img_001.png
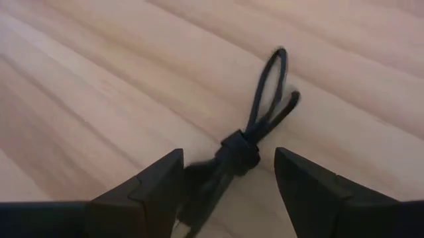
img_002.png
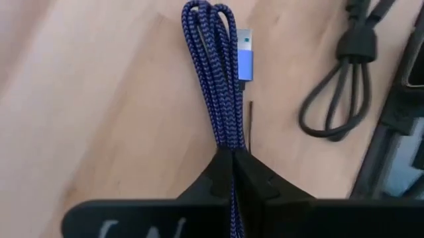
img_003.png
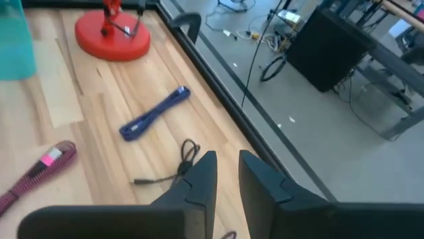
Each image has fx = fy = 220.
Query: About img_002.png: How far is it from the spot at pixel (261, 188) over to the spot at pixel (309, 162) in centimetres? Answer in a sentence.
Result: The spot at pixel (261, 188) and the spot at pixel (309, 162) are 7.7 centimeters apart.
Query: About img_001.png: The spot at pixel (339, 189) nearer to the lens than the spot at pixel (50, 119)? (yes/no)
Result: yes
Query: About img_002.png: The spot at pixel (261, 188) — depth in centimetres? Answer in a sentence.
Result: The scene depth at the spot at pixel (261, 188) is 6.5 centimeters.
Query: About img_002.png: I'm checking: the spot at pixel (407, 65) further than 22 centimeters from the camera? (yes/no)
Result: no
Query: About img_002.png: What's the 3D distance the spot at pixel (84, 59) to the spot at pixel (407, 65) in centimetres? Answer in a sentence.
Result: From the spot at pixel (84, 59) to the spot at pixel (407, 65) it is 18.7 centimeters.
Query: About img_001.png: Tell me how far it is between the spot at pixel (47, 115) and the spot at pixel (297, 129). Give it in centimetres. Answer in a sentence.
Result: The distance separating the spot at pixel (47, 115) and the spot at pixel (297, 129) is roughly 16.8 centimeters.
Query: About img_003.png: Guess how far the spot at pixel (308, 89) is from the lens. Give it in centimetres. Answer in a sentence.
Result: The spot at pixel (308, 89) lies at roughly 229.5 centimeters from the camera.
